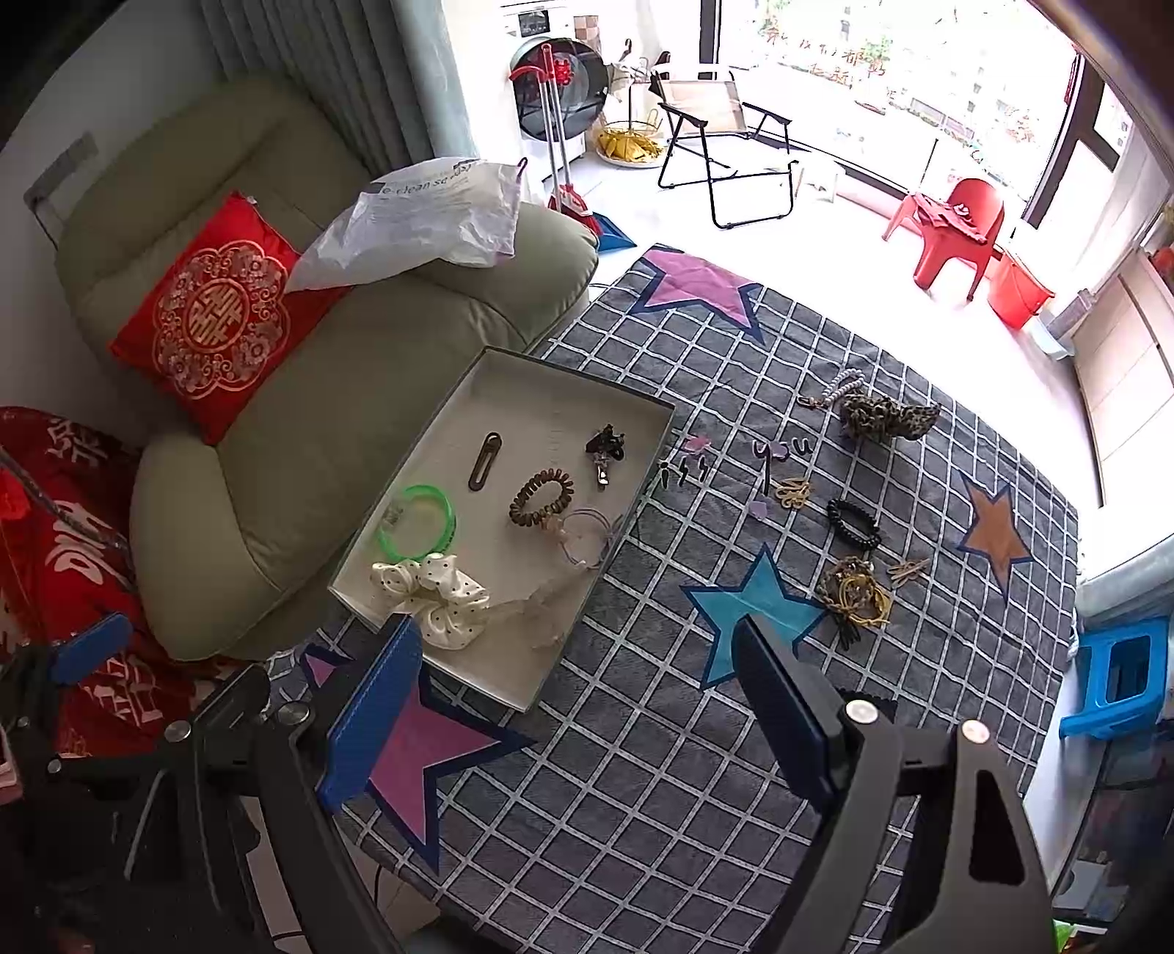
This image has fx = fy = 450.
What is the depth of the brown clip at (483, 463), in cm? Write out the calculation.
Real size ≈ 6.2 cm
Endpoints: (471, 490), (497, 434)
Apparent size = √((497 - 471)² + (490 - 434)²) = 62 px
Distance = focal length × real size / apparent size = 450 × 6.2 / 62 = 45.0 cm
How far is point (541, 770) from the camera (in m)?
0.317
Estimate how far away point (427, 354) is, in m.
0.618
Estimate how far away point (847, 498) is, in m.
0.389
